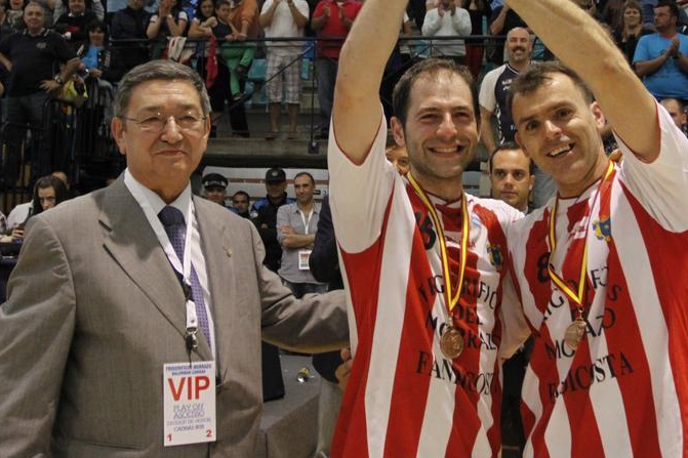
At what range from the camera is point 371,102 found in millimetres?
1696

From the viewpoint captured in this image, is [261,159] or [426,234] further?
[261,159]

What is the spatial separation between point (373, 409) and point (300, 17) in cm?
901

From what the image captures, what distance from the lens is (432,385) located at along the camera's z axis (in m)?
1.75

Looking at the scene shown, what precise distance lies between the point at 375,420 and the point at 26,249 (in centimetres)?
90

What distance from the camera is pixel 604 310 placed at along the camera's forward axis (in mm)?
1720

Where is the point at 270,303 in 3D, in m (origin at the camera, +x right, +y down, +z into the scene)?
(-0.20, 0.20, 2.36)

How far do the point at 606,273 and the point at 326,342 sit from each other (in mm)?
848

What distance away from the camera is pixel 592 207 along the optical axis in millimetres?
1800

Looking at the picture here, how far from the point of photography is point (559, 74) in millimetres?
1804

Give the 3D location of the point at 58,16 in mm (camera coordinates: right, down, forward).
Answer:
(-3812, -2859, 11555)

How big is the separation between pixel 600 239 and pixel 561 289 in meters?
0.14

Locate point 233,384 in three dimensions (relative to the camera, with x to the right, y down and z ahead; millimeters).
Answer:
(-259, 367, 2067)

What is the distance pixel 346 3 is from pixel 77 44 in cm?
349

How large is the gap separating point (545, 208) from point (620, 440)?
54 cm

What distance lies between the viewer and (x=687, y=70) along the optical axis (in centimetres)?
743

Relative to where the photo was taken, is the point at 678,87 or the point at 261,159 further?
the point at 261,159

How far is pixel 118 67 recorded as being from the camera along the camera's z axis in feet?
34.9

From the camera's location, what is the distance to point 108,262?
2.01m

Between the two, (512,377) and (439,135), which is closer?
(439,135)

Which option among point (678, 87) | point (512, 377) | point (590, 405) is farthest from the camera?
point (678, 87)

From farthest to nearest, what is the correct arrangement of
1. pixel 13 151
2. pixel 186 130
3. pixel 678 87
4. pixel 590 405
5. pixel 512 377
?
pixel 13 151 → pixel 678 87 → pixel 512 377 → pixel 186 130 → pixel 590 405

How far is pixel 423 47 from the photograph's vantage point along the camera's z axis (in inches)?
389
